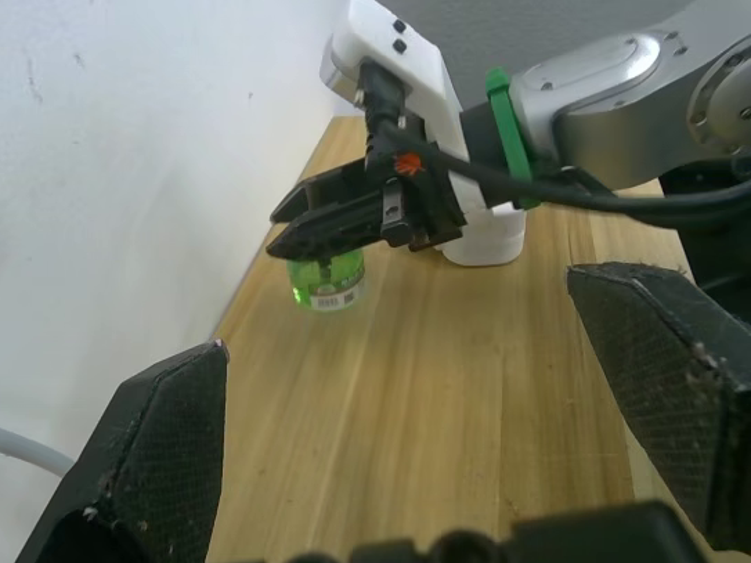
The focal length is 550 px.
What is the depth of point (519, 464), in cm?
25.9
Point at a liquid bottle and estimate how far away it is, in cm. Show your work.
Pixel: (324, 284)
Edges: (292, 289), (363, 277)
Apparent size = sqrt((363 - 292)^2 + (289 - 277)^2) = 72 px
Real size: about 4.3 cm
Depth = focal length * real size / apparent size = 550 * 4.3 / 72 = 32.8 cm
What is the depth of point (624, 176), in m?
0.242
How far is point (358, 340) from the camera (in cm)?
31.2
